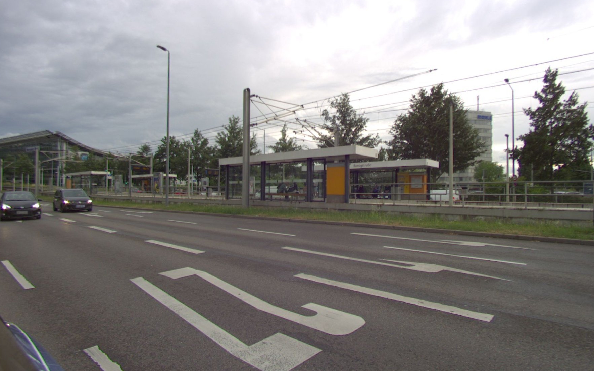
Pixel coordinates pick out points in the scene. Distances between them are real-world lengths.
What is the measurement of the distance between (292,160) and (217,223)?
616 cm

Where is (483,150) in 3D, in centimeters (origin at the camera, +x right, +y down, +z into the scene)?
(1922, -349, 3418)

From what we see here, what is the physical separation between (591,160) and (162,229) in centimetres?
3539

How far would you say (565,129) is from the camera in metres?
28.1

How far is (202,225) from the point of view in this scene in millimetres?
14275

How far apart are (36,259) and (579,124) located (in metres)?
36.4

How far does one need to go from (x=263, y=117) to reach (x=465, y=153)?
24.6 metres

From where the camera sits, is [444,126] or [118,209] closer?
[118,209]

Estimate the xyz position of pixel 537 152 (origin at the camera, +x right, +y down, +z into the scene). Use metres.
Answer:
(21.75, -2.88, 29.99)

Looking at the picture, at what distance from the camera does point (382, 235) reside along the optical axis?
9934mm

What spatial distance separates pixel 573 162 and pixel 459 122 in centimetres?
992

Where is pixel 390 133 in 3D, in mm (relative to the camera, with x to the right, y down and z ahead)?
(10476, -5657, 37398)

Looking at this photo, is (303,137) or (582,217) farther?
(303,137)

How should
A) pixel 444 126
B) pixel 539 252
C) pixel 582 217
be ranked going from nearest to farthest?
pixel 539 252, pixel 582 217, pixel 444 126

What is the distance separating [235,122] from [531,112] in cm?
4436

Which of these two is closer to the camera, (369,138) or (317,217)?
(317,217)

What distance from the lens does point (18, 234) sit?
40.2 feet

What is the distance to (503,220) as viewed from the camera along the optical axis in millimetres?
11359

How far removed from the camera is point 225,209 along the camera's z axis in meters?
18.8

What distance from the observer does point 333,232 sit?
10.9 metres

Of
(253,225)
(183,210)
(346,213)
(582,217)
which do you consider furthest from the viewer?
(183,210)

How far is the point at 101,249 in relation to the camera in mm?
8590

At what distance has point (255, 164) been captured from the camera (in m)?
21.0
